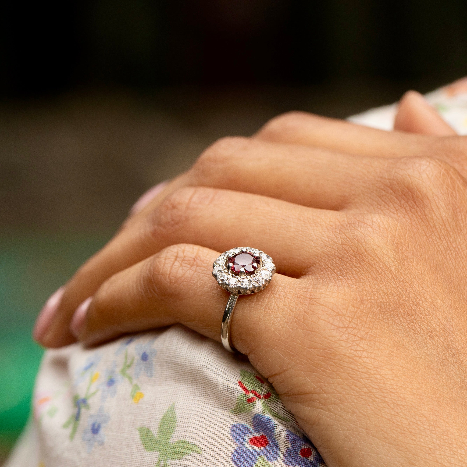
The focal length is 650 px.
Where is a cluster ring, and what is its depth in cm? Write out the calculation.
Pixel: (240, 280)
Edge pixels: (223, 344), (252, 248)
Size in pixels = √((252 − 223)² + (344 − 248)²) = 100 px
Real size ≈ 1.9 cm
Distance from the camera = focal length × real size ÷ size in pixels = 650 × 1.9 ÷ 100 = 12.3 cm
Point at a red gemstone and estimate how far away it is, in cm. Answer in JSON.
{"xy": [243, 263], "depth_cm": 12.2}
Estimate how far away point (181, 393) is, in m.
0.125
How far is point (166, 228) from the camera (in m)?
0.144
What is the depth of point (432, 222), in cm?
12.9
